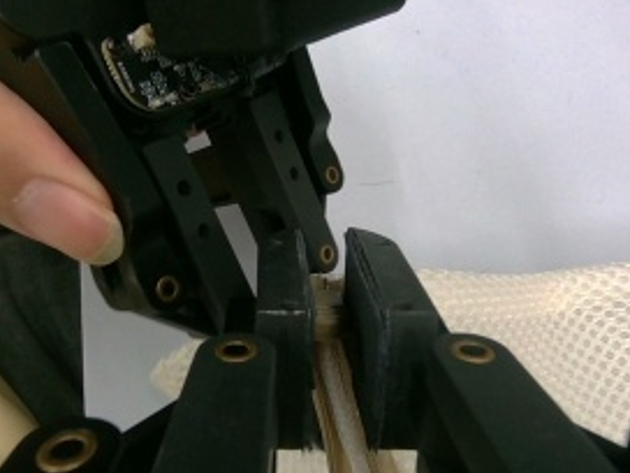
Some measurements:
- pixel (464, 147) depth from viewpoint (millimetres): 208
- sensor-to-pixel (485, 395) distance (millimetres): 74
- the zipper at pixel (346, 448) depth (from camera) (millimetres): 109
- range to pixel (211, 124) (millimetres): 115
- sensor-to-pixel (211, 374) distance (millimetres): 76
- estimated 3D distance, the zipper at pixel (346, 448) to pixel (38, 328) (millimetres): 197
